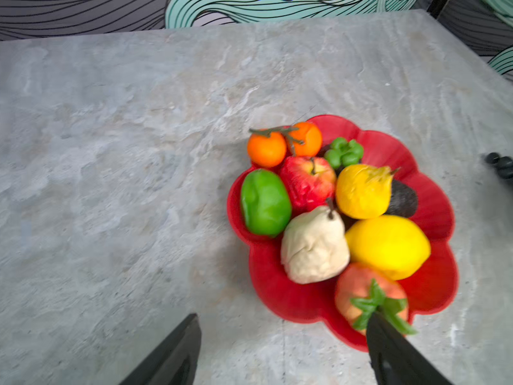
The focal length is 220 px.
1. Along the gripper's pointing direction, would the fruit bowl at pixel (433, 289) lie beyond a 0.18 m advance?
No
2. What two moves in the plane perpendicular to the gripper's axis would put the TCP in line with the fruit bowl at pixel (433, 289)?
Right 6.0 in; down 3.4 in
